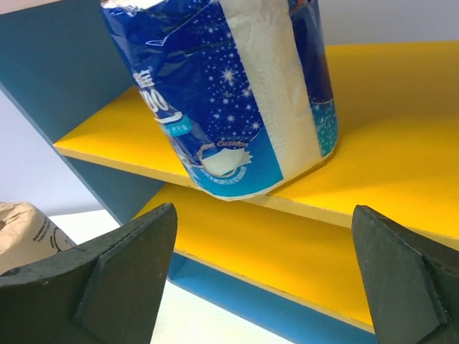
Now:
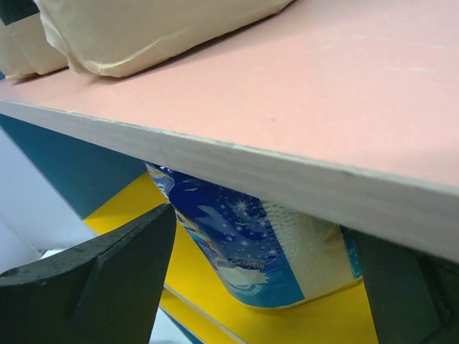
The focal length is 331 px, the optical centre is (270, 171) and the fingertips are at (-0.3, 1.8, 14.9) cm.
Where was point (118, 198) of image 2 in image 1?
[97, 117]
